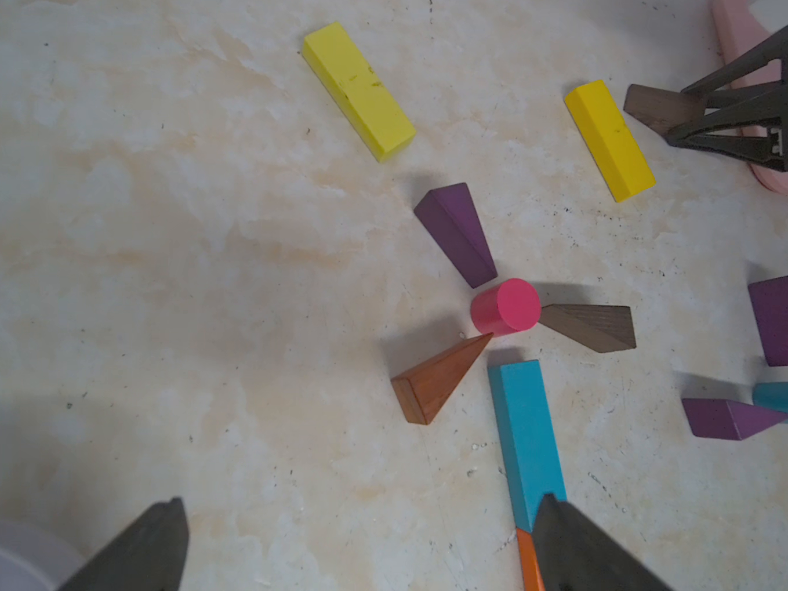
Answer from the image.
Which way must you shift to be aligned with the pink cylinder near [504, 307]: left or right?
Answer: right
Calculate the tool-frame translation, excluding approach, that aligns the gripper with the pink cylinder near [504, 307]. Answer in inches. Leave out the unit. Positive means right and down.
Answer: 3.6, 0.9
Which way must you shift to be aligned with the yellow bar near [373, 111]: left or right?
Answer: right
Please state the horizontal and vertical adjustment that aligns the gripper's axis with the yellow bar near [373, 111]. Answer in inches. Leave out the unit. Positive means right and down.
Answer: 0.6, -2.9
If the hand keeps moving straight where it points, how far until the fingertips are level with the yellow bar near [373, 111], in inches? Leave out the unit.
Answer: 8.4
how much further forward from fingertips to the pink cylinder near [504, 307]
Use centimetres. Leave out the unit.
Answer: 13.8
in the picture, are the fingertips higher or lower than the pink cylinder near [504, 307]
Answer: lower
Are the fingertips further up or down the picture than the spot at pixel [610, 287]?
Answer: down
